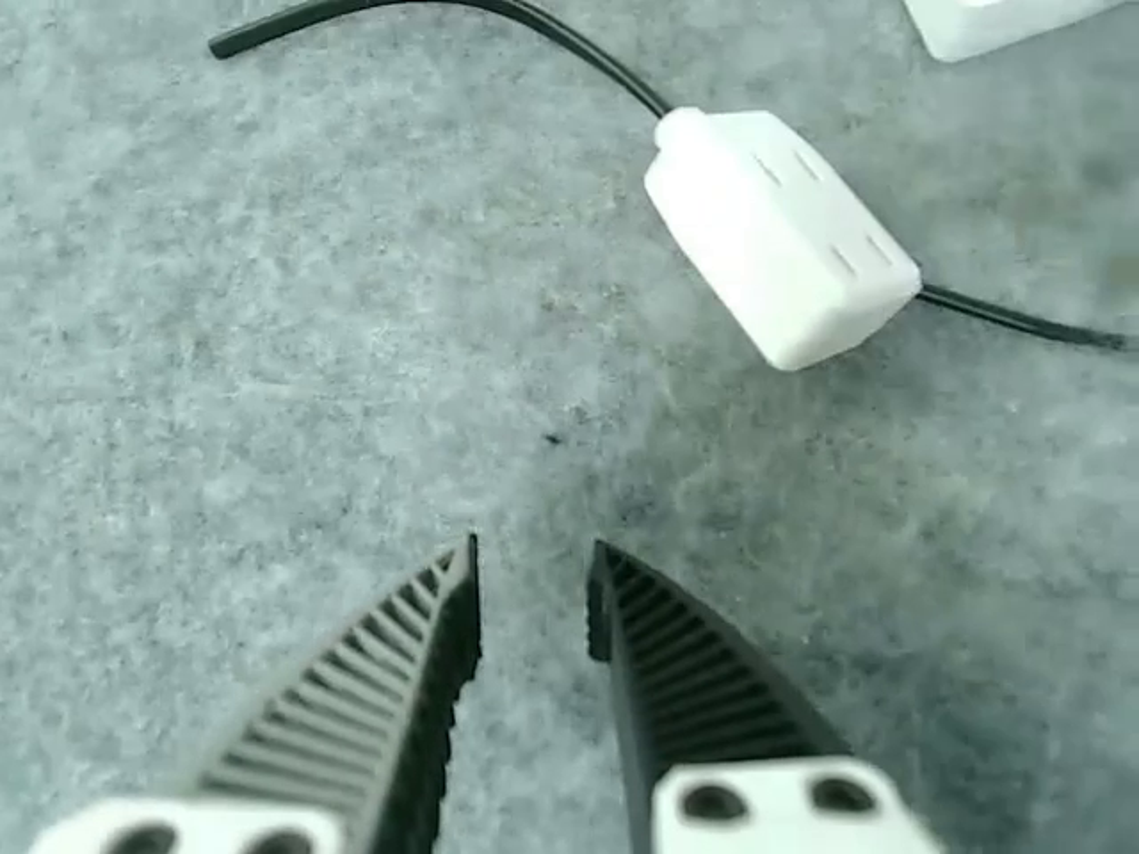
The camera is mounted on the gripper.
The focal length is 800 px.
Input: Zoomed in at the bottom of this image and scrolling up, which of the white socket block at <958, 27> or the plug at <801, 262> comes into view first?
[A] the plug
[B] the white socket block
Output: [A] the plug
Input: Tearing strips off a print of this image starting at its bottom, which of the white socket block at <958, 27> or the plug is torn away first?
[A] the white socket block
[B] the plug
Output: [B] the plug
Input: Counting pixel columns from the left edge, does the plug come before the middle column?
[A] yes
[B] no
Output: [B] no
